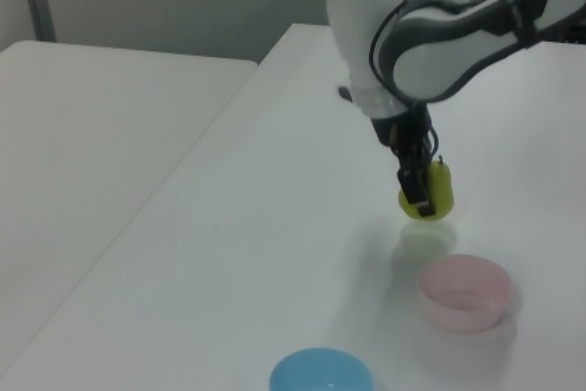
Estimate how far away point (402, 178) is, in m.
1.121
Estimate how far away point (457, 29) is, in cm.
90.3
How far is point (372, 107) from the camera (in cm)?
109.1
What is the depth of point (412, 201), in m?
1.152
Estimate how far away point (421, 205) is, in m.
1.177
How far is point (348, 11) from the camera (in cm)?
100.7
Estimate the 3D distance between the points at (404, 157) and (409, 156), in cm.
0.8
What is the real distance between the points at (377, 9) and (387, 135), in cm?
18.0
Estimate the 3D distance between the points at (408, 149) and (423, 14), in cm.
22.5
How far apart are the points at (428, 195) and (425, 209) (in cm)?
2.5
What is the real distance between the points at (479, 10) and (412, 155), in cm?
26.7
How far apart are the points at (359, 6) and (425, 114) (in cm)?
18.7
